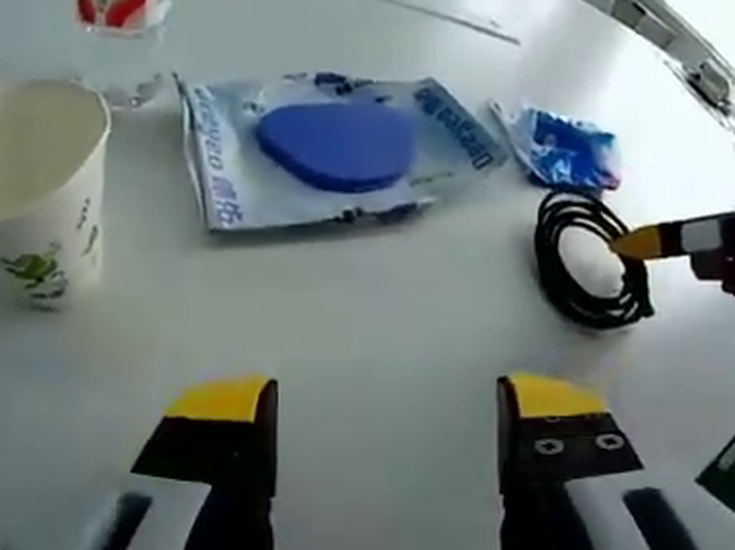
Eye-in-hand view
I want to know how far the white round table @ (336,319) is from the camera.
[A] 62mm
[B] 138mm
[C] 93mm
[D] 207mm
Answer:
D
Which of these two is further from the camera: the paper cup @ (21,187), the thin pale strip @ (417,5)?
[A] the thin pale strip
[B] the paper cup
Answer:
A
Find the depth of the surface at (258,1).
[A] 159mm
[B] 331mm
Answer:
B
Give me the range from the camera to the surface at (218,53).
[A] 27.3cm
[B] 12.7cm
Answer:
A
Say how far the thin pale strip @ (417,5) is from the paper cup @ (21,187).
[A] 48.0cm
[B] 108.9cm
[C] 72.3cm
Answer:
A
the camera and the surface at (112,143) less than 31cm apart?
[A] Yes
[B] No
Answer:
A
